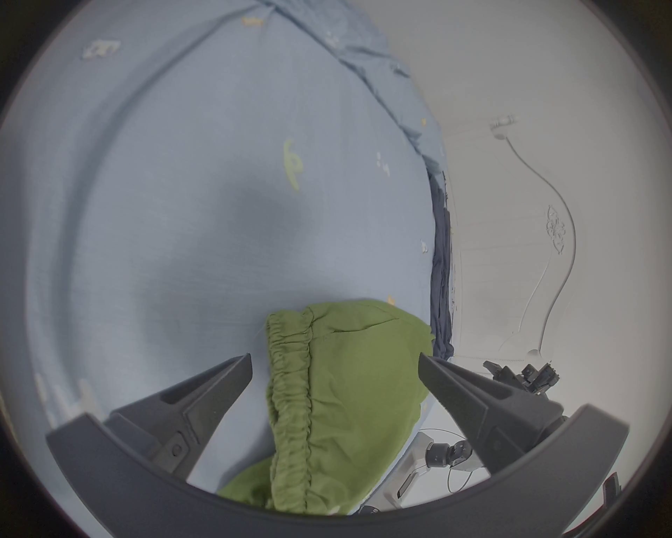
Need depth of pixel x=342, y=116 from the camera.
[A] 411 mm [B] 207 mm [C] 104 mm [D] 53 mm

B

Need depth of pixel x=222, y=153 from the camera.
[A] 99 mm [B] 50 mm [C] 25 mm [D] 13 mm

A

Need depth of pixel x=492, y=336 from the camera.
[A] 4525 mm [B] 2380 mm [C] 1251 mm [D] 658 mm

D

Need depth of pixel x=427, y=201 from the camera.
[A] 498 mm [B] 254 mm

A

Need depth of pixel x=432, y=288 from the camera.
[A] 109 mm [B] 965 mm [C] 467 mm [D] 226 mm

C

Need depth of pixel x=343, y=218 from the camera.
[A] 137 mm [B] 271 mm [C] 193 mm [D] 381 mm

C

